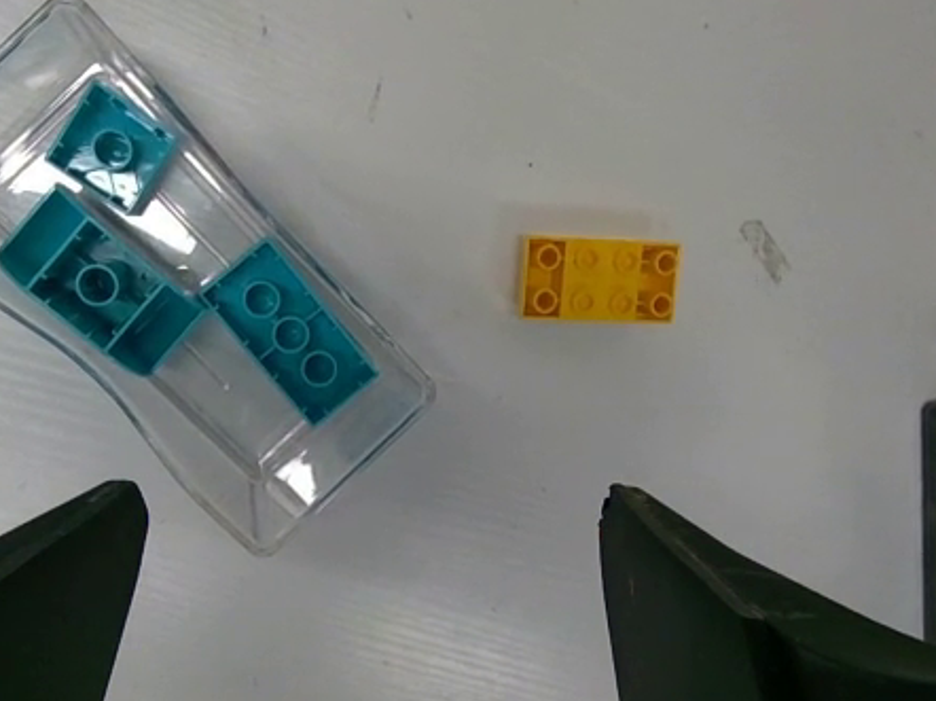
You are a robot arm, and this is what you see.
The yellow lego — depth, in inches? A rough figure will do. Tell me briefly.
12 inches or so.
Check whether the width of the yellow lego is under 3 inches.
yes
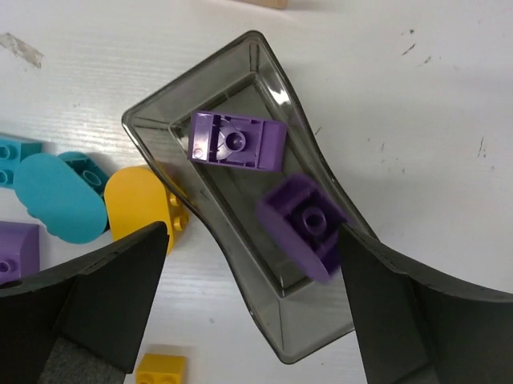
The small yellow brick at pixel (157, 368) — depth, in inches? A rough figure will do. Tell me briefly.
9 inches or so.
